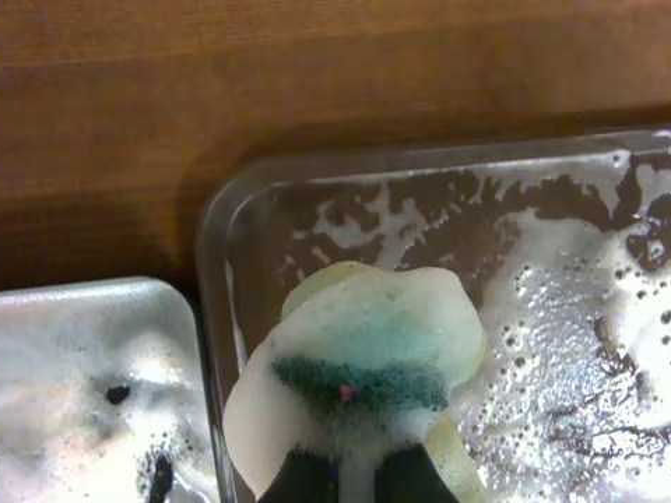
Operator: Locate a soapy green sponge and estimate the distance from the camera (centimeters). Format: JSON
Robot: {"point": [361, 366], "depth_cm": 9}
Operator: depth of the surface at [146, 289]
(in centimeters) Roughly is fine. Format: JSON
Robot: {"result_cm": 25}
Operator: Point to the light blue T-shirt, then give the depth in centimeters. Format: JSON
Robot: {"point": null, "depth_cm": null}
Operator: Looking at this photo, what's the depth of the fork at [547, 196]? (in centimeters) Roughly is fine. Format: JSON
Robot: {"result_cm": null}
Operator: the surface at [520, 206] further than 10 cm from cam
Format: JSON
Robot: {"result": true}
